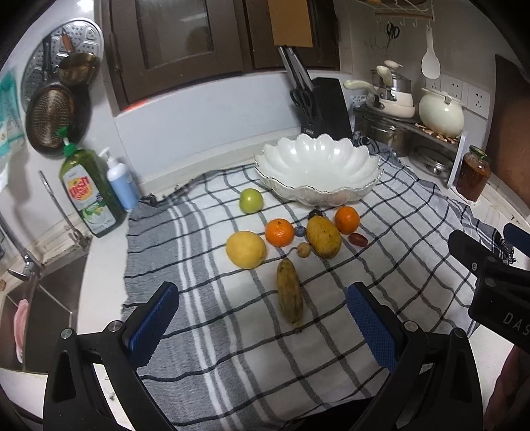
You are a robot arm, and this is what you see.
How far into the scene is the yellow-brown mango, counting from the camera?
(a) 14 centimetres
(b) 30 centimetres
(b)
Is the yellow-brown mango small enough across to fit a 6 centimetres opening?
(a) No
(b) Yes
(b)
